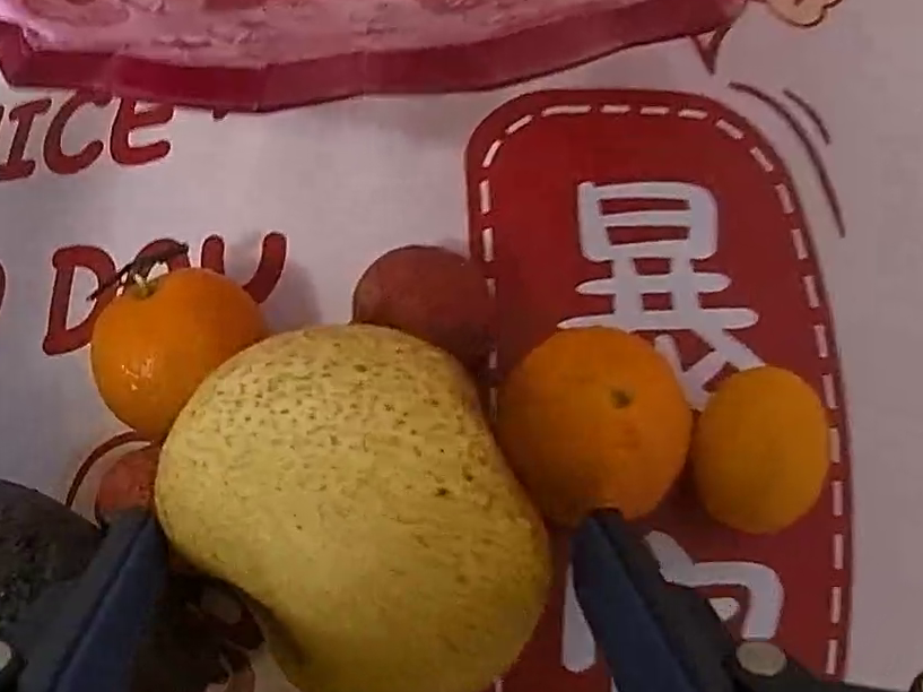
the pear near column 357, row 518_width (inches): 2
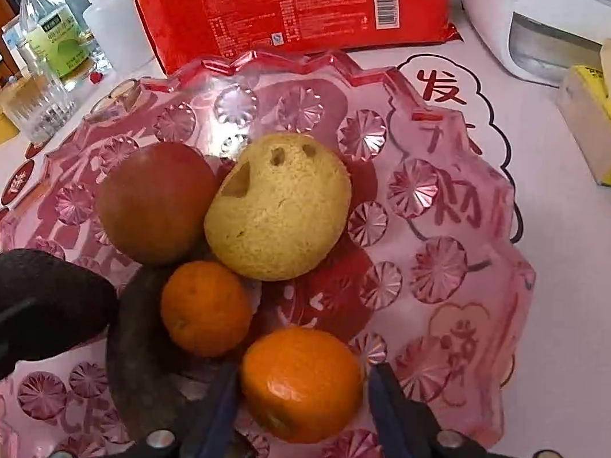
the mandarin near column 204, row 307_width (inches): 2
